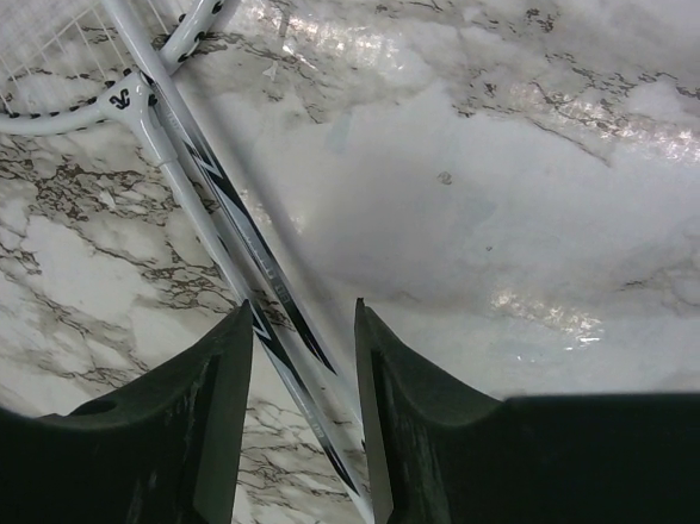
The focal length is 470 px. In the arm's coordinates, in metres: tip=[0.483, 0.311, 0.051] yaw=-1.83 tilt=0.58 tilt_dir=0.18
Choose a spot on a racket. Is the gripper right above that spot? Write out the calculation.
Racket: pixel (41, 43)
Going straight down, the gripper lands at: (325, 280)
Error right in the picture ≈ -0.105 m
Error up in the picture ≈ 0.085 m
Picture right, in the arm's axes = (cos(yaw), sin(yaw)) = (cos(-1.83), sin(-1.83)) = (-0.256, -0.967)
Picture up, in the arm's axes = (-sin(yaw), cos(yaw)) = (0.967, -0.256)
Move = error right × picture right + error up × picture up = -0.105 × (-0.256, -0.967) + 0.085 × (0.967, -0.256) = (0.109, 0.080) m
Target = tip + move = (0.483, 0.311) + (0.109, 0.080) = (0.592, 0.391) m
Distance to move = √(0.109² + 0.080²) = 0.135 m
Lined up (within 0.02 m)? 0.135 ≥ 0.02, so no
